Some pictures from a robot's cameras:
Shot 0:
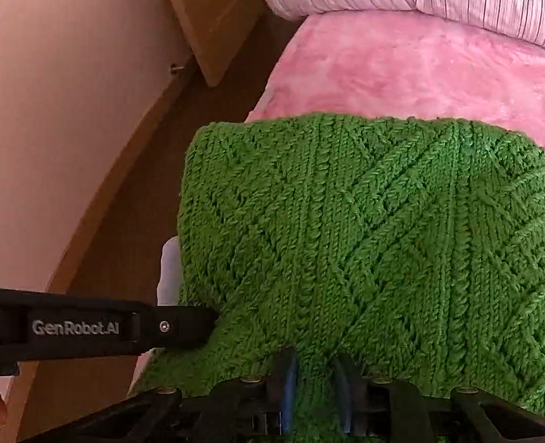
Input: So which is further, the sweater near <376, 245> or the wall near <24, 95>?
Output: The wall
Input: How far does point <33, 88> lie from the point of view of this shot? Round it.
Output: 1.01 metres
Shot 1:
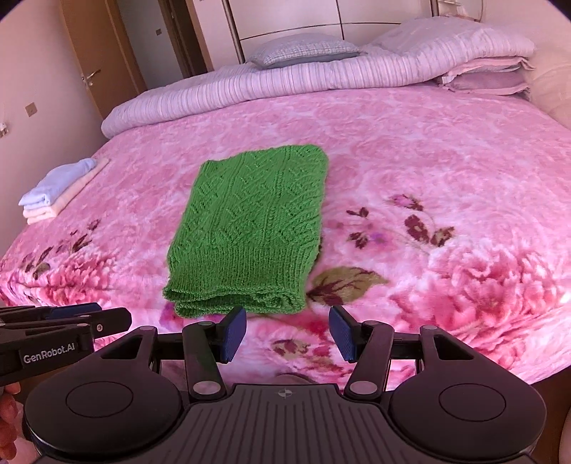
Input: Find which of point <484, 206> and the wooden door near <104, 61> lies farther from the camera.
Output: The wooden door near <104, 61>
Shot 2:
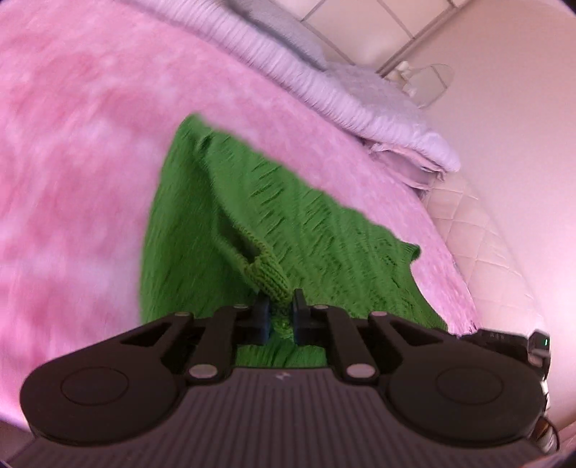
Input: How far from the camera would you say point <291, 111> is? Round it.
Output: 0.66 metres
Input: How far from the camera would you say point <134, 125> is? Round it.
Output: 0.25 metres
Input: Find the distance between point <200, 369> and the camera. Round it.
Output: 0.06 metres
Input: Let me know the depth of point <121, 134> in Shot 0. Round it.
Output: 1.43 metres
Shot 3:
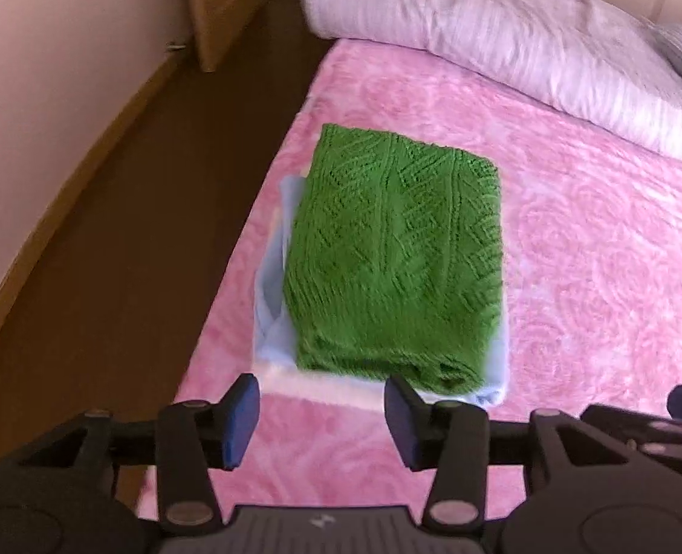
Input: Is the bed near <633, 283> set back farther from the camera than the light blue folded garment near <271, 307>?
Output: Yes
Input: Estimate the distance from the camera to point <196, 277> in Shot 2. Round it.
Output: 0.17 metres
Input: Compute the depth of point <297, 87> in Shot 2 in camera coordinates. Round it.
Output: 0.75 metres
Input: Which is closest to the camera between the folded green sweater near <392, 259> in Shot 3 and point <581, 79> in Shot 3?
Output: The folded green sweater near <392, 259> in Shot 3
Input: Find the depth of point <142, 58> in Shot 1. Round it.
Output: 2.43 metres
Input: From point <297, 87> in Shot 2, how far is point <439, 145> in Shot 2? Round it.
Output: 0.66 metres
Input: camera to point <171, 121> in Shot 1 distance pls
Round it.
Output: 0.96 metres
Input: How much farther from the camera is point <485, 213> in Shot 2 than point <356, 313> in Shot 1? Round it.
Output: 0.72 metres
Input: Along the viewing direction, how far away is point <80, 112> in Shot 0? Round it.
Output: 1.22 metres
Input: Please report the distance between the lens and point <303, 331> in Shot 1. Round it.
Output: 0.26 metres
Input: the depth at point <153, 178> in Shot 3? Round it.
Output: 1.41 metres
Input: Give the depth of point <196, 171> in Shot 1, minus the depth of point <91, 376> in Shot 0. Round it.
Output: -0.40 metres
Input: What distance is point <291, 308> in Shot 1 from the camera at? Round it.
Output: 0.26 metres
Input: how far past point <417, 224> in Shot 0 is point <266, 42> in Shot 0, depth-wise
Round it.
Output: 1.66 metres
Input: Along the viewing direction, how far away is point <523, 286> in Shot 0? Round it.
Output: 0.13 metres
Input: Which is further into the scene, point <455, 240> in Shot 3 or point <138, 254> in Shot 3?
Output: Point <138, 254> in Shot 3
